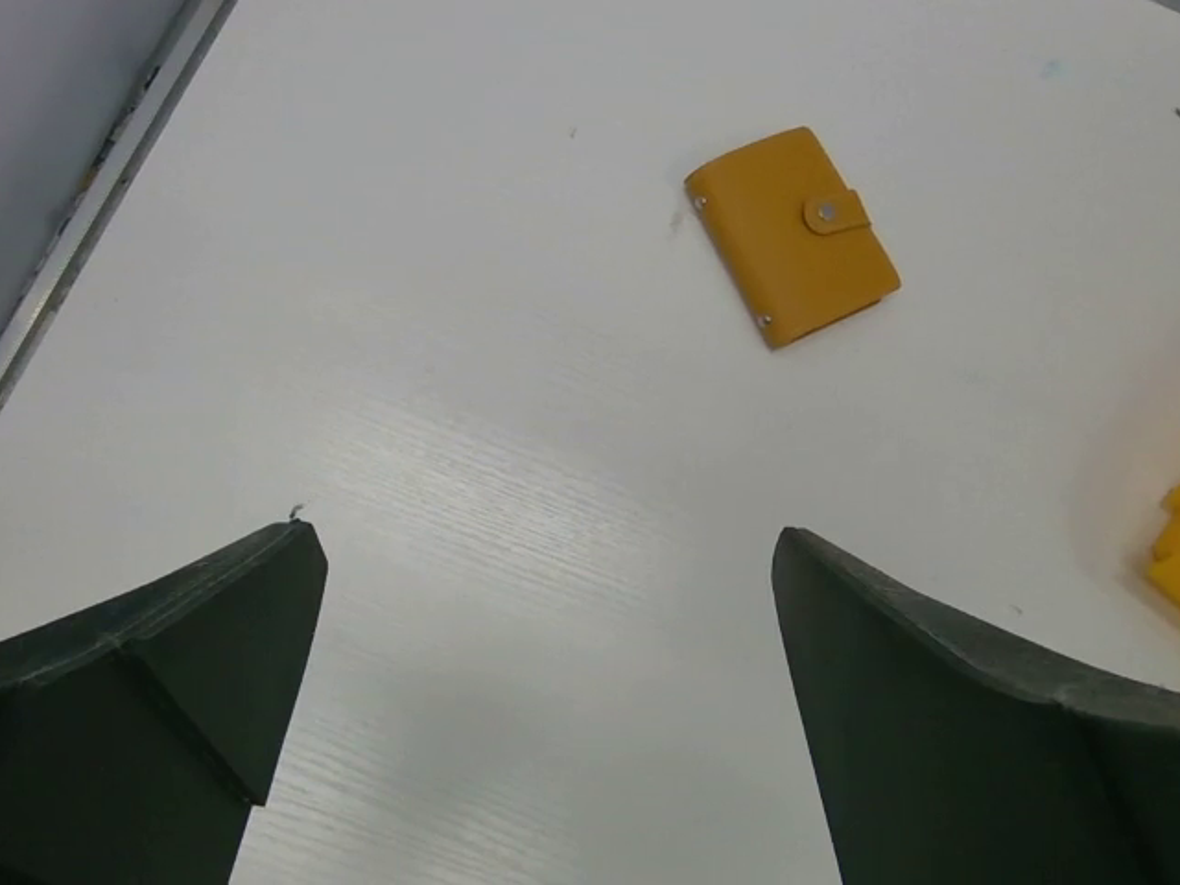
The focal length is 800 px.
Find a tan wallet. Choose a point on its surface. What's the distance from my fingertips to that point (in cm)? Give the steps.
Where the fingertips would meet: pixel (544, 541), depth ≈ 14.9 cm
Tan wallet: pixel (778, 207), depth ≈ 41.9 cm
Ahead = object depth - fingertip depth = 41.9 - 14.9 = 27.0 cm
Right of the fingertips ≈ 11.5 cm
Down from the fingertips ≈ -14.5 cm
Straight-line distance = √(ahead² + right² + down²) = √(27.0² + 11.5² + (-14.5)²) = 32.7 cm
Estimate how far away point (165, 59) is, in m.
0.42
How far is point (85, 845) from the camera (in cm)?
7.9
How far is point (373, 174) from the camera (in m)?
0.42
